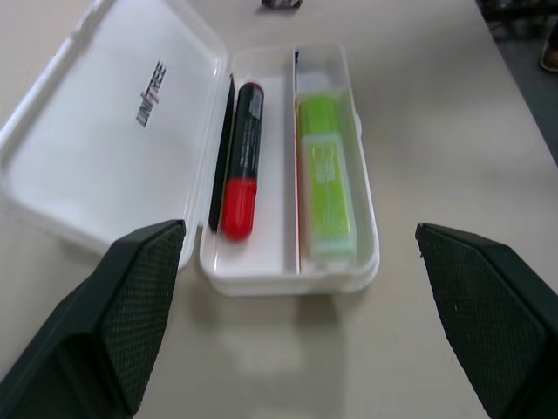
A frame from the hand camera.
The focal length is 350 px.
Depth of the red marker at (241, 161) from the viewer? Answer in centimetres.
19.1 centimetres

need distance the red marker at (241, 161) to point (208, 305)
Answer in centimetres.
7.9 centimetres

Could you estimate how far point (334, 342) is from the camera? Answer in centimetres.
14.6 centimetres

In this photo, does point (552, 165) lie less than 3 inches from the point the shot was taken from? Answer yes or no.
No

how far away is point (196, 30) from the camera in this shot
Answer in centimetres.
23.6 centimetres

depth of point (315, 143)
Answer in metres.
0.197 metres

